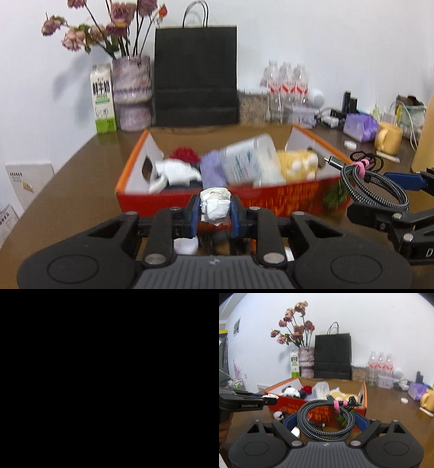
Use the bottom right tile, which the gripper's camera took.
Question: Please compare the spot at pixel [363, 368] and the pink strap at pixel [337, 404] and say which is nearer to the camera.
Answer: the pink strap at pixel [337, 404]

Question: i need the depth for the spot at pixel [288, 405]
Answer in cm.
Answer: about 28.2cm

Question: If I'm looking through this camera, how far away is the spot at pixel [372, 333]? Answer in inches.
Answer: about 23.3in

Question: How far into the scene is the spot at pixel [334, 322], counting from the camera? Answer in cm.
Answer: about 64.9cm

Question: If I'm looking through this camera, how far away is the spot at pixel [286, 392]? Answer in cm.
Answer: about 35.1cm

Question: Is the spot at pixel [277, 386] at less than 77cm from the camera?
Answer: yes

